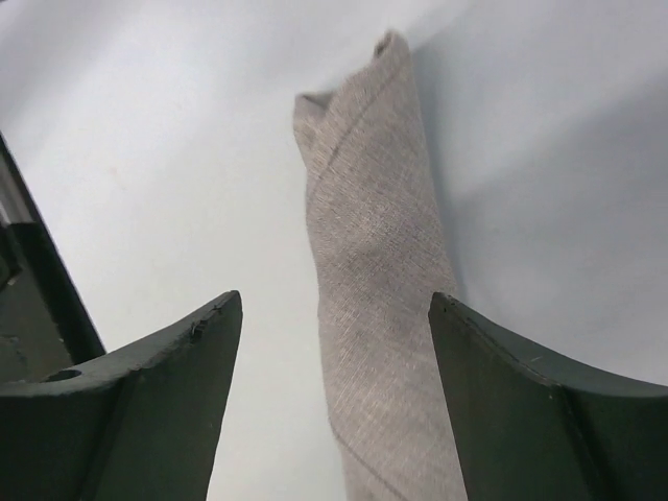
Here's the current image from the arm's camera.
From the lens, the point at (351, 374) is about 22.1 centimetres away.
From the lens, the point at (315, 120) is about 22.5 centimetres away.
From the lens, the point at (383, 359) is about 21.3 centimetres away.
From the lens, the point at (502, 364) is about 8.5 centimetres away.
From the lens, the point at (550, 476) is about 6.8 centimetres away.
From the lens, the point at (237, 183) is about 27.0 centimetres away.
